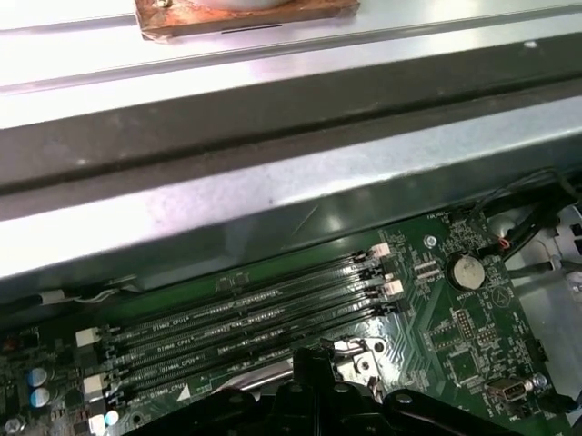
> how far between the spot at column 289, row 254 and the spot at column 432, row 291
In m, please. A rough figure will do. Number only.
0.09
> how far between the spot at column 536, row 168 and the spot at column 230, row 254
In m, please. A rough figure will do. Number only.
0.16
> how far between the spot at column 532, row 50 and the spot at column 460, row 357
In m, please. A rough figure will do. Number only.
0.19
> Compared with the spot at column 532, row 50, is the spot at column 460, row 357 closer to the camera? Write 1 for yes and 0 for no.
0
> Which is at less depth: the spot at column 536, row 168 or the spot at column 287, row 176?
spot at column 287, row 176
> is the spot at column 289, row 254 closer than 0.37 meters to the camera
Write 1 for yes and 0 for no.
1
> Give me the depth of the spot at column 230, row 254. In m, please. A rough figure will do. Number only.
0.16
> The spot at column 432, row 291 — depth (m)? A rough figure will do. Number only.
0.21
